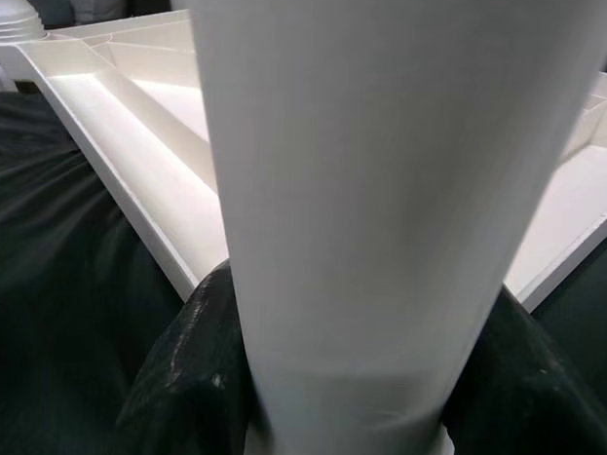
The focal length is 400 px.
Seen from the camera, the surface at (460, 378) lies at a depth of 2.4 inches.
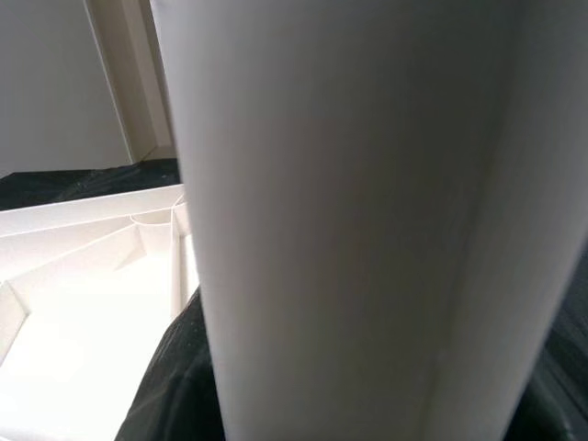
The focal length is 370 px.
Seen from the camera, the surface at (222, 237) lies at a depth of 2.1 inches.
